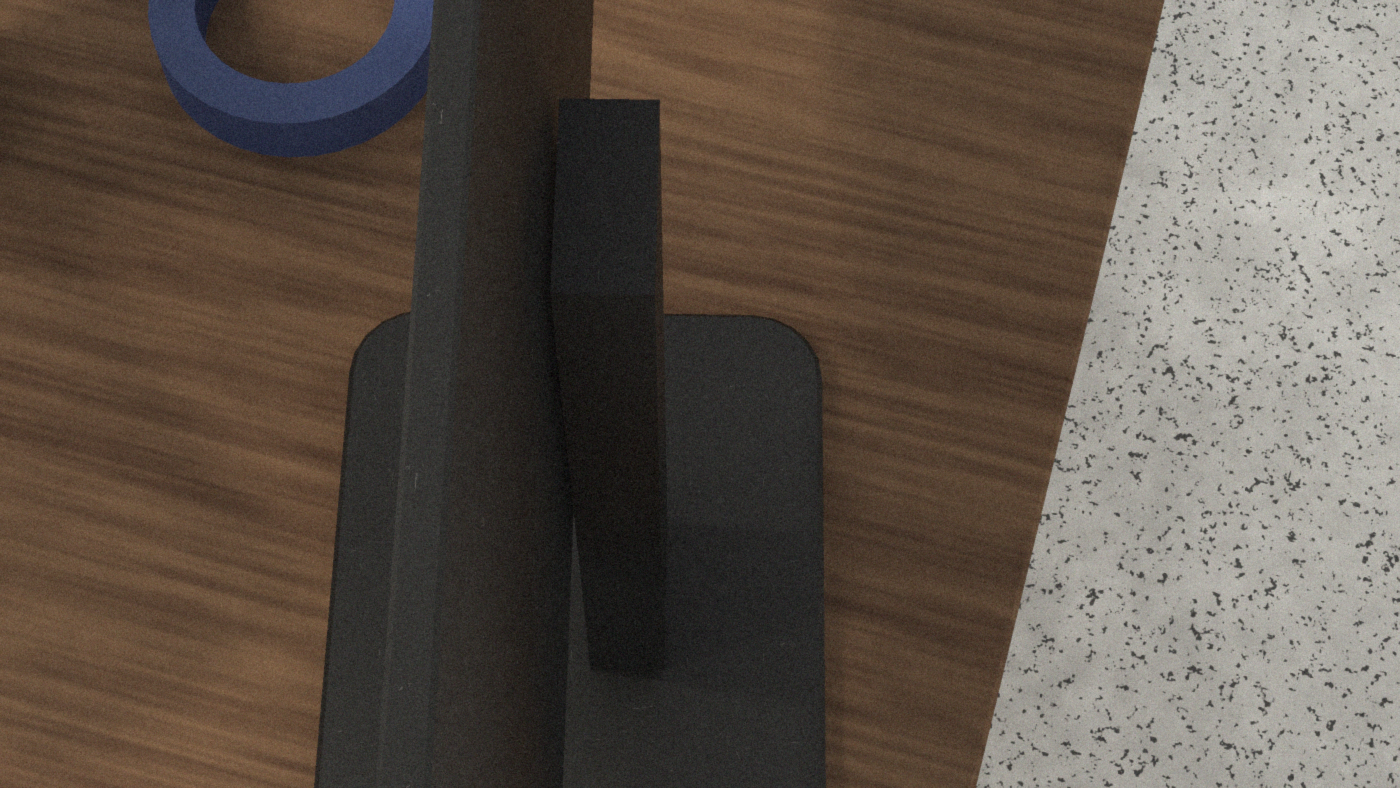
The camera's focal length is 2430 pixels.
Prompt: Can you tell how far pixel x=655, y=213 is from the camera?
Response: Roughly 590 mm

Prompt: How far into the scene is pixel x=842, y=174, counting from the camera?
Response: Roughly 920 mm

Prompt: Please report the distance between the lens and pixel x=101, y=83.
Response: Roughly 936 mm

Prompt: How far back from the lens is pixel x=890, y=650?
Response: Roughly 838 mm

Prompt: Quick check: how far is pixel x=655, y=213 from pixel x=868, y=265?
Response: Roughly 322 mm

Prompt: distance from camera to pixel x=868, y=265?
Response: Roughly 903 mm

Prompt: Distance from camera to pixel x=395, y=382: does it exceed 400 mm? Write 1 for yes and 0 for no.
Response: 1

